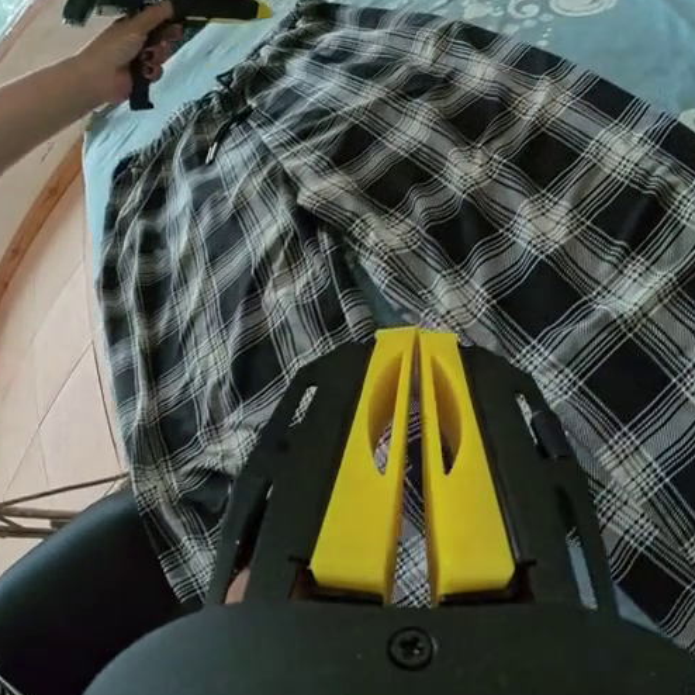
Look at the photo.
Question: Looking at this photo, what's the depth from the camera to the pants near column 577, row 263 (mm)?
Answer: 181 millimetres.

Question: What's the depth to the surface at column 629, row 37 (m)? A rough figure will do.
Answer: 0.20 metres.

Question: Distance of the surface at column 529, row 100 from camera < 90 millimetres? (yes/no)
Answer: No.

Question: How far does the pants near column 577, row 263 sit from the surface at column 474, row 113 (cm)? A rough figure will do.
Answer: 14 centimetres.

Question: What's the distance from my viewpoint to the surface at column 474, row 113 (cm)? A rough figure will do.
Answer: 24 centimetres.

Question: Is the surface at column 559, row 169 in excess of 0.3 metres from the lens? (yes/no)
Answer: No.

